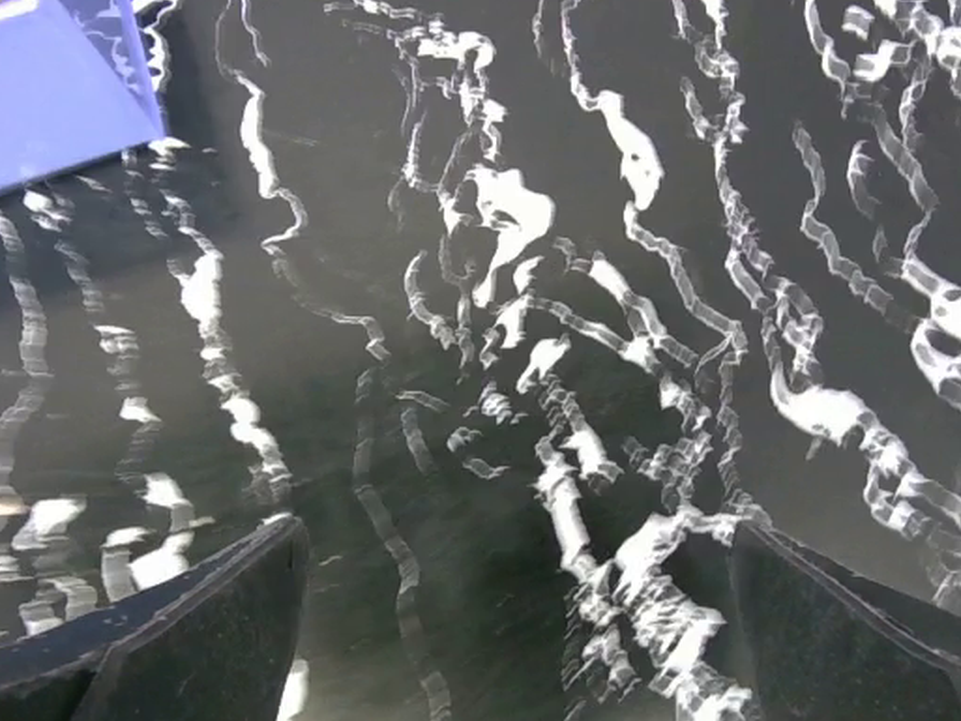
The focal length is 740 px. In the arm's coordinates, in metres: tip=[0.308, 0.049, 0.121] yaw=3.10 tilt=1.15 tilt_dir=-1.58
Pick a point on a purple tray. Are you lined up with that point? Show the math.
Purple tray: at (34, 94)
Spot straight below the gripper: (544, 585)
Offset right in the picture ≈ -0.178 m
Offset up in the picture ≈ 0.172 m
Picture right, in the arm's axes = (cos(yaw), sin(yaw)) = (cos(3.10), sin(3.10)) = (-0.999, 0.042)
Picture up, in the arm's axes = (-sin(yaw), cos(yaw)) = (-0.042, -0.999)
Move = offset right * picture right + offset up * picture up = -0.178 * (-0.999, 0.042) + 0.172 * (-0.042, -0.999) = (0.171, -0.179) m
Goal = tip + move = (0.308, 0.049) + (0.171, -0.179) = (0.479, -0.130) m
Length of the move = sqrt(0.171^2 + (-0.179)^2) = 0.248 m
Lined up (within 0.02 m)? 0.248 >= 0.02, so no
